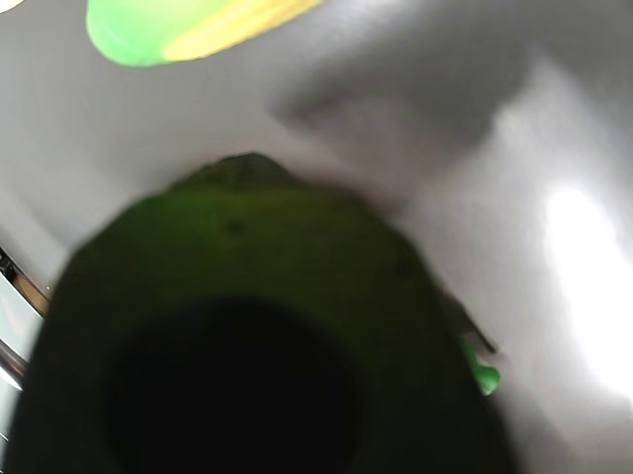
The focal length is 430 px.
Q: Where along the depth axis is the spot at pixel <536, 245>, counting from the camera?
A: I'd say 12.0 centimetres.
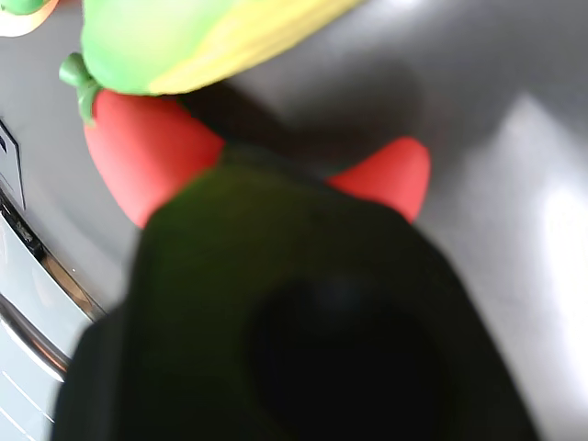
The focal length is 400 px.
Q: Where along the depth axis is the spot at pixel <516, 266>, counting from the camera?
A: I'd say 11.0 centimetres.
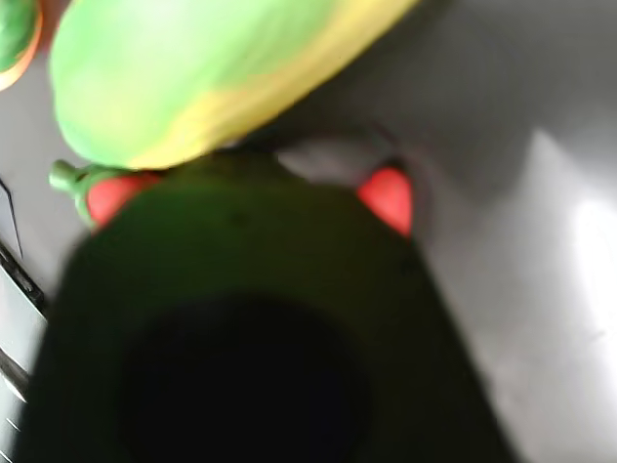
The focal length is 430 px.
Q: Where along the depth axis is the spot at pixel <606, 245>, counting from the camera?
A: I'd say 7.9 centimetres.
